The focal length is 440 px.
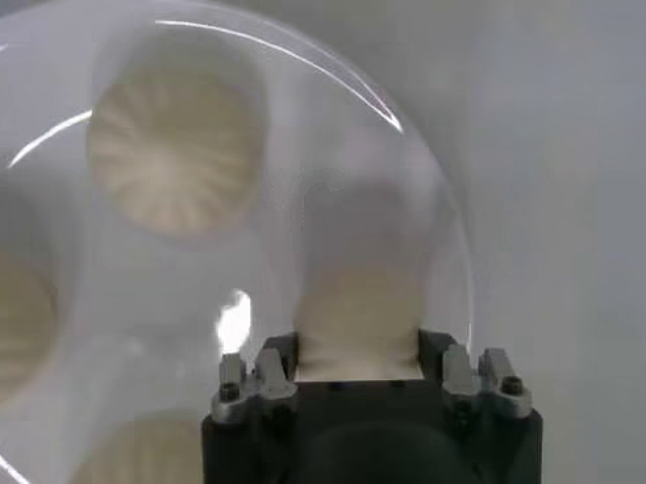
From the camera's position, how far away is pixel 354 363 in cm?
21.7

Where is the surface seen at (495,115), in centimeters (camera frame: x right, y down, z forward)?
(11.0, -8.1, 27.1)

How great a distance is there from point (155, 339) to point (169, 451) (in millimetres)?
60

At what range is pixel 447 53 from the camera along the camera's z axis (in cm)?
26.5

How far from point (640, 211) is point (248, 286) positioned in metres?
0.273

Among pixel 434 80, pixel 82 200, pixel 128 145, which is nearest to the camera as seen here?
pixel 128 145

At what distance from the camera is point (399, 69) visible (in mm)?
260

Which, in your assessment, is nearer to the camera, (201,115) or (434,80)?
(201,115)

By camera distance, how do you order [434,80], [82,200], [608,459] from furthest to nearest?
[608,459]
[434,80]
[82,200]

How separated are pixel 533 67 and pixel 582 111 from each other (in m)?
0.045

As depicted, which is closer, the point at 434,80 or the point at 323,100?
the point at 323,100

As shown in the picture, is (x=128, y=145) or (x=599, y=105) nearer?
(x=128, y=145)

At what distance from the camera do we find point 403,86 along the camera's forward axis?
0.261 metres

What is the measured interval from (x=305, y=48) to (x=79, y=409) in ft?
0.733

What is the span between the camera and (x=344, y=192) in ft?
0.811

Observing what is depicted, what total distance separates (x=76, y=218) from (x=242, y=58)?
0.390 feet

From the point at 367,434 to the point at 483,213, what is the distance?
0.182 m

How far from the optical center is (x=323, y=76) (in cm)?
23.0

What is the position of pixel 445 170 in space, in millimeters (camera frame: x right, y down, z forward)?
(76, -45, 266)

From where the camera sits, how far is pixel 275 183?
24.4cm

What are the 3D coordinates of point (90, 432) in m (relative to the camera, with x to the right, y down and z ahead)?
(-0.124, 0.101, 0.234)

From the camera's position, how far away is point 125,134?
20.0cm

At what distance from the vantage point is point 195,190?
0.208 metres
